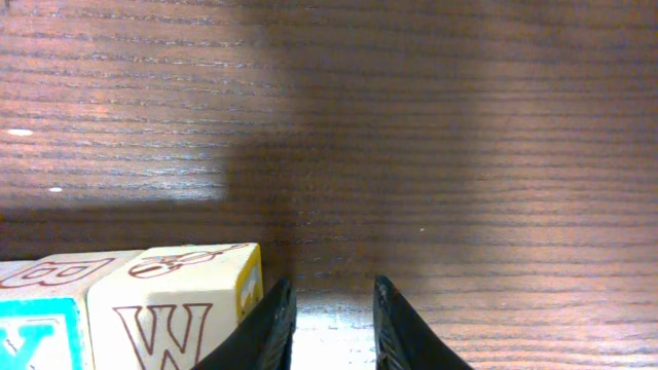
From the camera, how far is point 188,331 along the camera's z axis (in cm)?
7.1

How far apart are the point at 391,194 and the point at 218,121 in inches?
2.15

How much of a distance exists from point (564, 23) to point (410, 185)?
0.221 feet

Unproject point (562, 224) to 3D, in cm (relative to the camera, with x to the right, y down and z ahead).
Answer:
(7.6, 1.3, 10.6)

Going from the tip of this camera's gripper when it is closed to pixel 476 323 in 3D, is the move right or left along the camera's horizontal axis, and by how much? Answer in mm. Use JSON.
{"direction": "right", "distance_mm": 49}

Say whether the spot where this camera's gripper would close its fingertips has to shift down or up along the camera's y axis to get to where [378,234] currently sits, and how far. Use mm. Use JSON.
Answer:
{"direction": "up", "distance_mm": 19}

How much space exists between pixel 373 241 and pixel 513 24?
77 mm

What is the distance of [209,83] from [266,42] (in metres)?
0.020

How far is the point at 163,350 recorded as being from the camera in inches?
2.82

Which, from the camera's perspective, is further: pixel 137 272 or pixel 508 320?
pixel 508 320

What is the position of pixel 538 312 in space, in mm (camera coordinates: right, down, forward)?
(70, 42, 108)

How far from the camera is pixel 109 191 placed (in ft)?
0.308

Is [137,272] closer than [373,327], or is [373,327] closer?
[137,272]

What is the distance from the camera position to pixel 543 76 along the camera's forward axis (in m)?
0.100

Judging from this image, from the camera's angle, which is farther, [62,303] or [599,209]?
[599,209]

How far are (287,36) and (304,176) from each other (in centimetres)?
4.0

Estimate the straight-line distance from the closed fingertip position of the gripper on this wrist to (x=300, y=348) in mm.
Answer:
20

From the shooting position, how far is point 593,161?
0.104 metres

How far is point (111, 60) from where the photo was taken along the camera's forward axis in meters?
0.091

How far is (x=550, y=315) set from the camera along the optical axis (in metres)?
0.109

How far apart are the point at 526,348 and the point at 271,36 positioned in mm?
127

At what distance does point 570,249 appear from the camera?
0.107 meters

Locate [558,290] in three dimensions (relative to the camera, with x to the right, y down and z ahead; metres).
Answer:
(0.076, 0.035, 0.108)

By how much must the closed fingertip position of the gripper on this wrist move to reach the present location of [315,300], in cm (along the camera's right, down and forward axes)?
(-0.3, 0.1, 0.7)

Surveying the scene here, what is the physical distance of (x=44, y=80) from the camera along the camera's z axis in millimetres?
90
